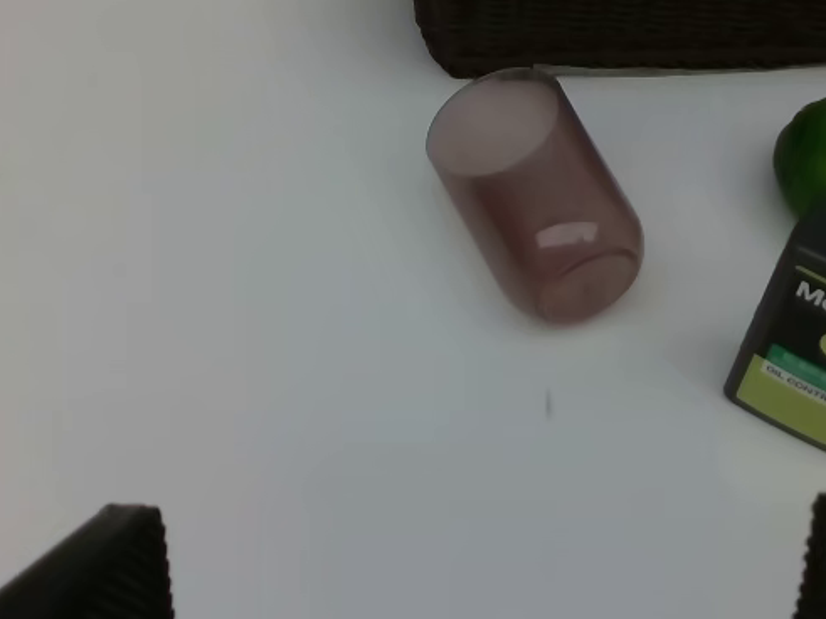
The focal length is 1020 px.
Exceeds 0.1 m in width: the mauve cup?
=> No
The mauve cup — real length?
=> 0.111 m end to end.
